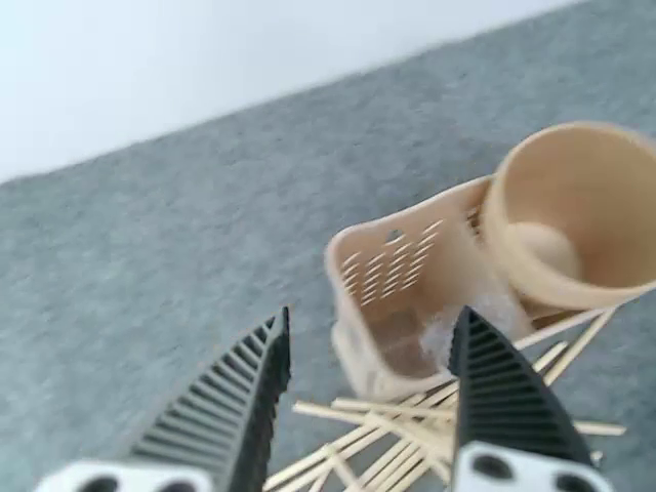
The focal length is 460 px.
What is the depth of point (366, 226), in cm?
21.3
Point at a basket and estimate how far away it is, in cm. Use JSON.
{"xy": [405, 298], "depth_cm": 34.6}
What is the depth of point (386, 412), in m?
0.320
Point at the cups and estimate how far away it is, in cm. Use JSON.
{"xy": [574, 209], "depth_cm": 24.3}
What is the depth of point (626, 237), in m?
0.220
